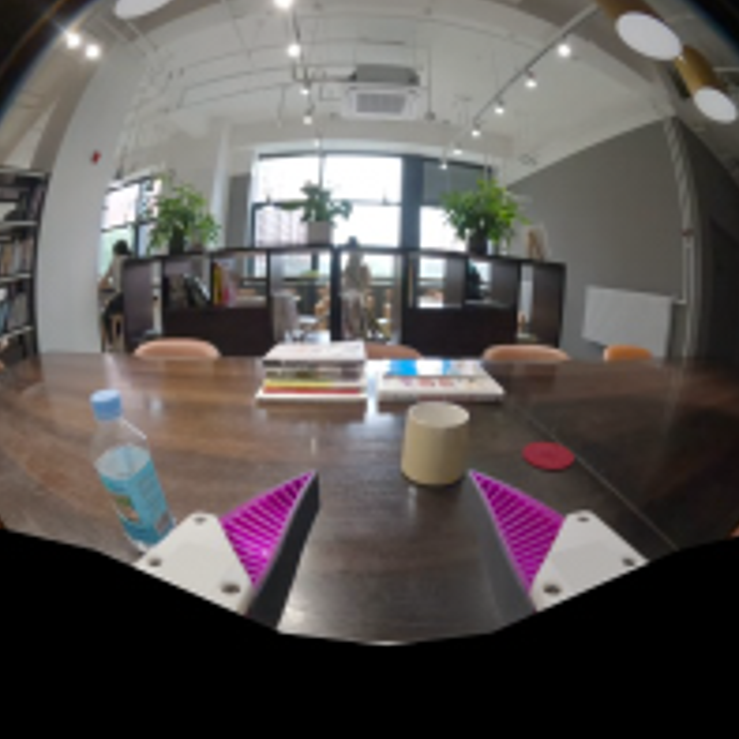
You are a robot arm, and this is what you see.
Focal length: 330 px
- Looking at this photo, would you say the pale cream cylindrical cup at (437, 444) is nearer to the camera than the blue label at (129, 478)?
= No.
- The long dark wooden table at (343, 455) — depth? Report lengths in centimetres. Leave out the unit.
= 48.3
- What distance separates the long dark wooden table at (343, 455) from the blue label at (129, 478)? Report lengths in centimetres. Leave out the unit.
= 31.9
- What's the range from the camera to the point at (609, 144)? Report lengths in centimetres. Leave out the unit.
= 246.8
